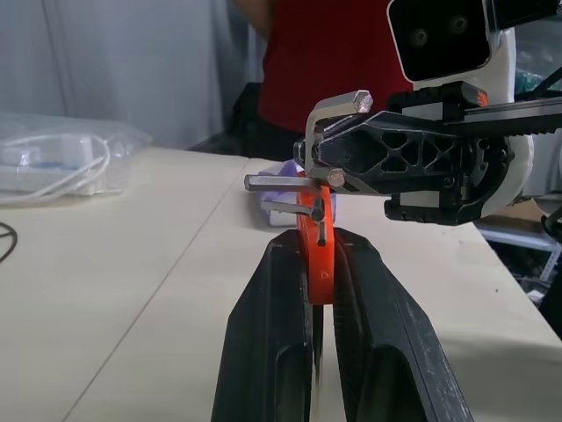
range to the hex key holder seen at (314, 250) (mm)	82
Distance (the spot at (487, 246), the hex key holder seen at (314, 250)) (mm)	481
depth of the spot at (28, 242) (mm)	391
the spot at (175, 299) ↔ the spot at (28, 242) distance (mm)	204
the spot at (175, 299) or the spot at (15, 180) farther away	spot at (15, 180)
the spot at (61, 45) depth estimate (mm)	864
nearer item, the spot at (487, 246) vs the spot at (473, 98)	spot at (473, 98)
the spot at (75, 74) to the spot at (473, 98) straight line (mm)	1050
